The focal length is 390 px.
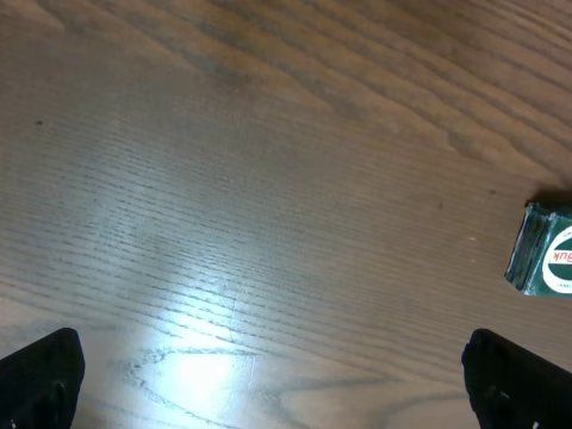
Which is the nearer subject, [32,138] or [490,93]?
[32,138]

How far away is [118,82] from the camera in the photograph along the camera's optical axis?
0.731 ft

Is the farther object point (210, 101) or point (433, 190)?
point (433, 190)

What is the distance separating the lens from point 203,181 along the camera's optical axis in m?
0.25

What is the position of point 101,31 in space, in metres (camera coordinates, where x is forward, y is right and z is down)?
(0.214, -0.104, -0.104)

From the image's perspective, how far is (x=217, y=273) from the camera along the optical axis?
267mm

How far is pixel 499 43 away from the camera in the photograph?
0.25 m

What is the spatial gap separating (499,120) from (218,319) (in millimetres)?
236

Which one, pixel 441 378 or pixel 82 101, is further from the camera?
pixel 441 378

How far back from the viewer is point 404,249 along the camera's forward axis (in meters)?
0.28

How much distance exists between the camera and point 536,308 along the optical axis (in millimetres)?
312

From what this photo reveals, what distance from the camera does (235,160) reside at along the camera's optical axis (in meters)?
0.25

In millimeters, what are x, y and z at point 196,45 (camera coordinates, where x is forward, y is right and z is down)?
(223, -53, -98)

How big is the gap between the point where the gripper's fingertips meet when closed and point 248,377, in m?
0.22

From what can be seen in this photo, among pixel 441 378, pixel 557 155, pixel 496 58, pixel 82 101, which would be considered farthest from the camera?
pixel 441 378

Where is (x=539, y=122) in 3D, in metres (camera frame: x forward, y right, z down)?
(0.265, 0.170, -0.062)

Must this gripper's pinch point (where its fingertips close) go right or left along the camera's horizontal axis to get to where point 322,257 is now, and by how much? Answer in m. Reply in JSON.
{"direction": "right", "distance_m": 0.030}

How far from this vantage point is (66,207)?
0.787 feet

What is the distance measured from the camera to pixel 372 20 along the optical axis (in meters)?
0.23

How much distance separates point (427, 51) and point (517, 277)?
17.1 centimetres

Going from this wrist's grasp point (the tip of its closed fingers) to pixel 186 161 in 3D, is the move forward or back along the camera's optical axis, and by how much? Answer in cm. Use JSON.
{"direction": "forward", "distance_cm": 14.7}

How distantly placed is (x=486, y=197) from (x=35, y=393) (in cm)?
28.2

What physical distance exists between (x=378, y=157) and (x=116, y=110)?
0.548 ft

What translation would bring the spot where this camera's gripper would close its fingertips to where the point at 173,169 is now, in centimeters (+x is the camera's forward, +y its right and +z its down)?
(14.7, -6.6, -6.2)

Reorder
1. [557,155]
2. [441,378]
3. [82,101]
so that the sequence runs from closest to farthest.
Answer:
[82,101] < [557,155] < [441,378]

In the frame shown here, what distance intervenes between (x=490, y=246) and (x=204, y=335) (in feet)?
0.72
